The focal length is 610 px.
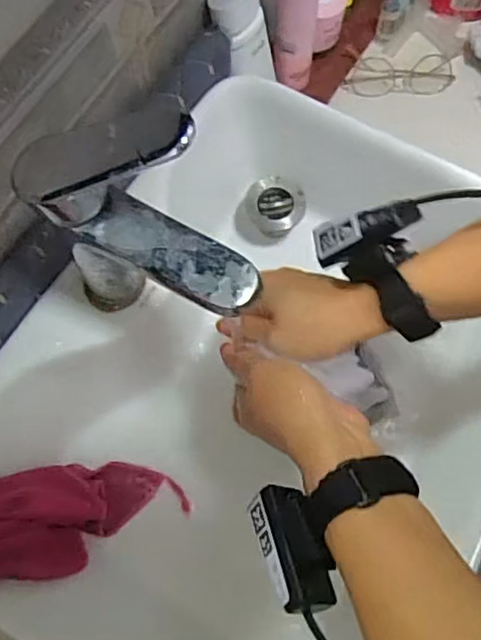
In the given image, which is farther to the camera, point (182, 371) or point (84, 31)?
point (182, 371)

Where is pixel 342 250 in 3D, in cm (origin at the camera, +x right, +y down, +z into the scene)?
(6.7, -4.6, 39.7)

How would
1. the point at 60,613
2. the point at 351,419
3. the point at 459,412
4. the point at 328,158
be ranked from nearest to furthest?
the point at 351,419 → the point at 60,613 → the point at 459,412 → the point at 328,158

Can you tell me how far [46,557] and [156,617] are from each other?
93 mm

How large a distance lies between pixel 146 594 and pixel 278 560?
17.5 centimetres

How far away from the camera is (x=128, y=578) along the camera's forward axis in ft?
1.60

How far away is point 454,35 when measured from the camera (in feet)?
2.34

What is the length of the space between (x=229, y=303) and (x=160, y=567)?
268mm

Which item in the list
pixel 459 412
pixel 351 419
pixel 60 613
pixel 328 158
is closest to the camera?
pixel 351 419

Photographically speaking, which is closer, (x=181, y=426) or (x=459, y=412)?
(x=459, y=412)

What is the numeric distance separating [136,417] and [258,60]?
1.190ft

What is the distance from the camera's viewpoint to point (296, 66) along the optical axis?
2.174 feet

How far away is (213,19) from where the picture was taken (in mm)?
531

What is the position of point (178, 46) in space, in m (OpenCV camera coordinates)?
(-0.053, -0.236, 0.515)

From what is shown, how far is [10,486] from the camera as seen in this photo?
0.47 m

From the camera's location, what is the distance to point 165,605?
0.48 m

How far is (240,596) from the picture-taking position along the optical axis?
498 mm

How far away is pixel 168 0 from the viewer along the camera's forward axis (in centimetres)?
47.7

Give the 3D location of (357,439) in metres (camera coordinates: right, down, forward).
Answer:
(0.070, 0.071, 0.366)

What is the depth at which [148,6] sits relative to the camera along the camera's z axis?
0.46 m

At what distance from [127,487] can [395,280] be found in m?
0.29

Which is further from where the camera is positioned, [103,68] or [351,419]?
[103,68]

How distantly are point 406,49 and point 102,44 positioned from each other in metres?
0.43
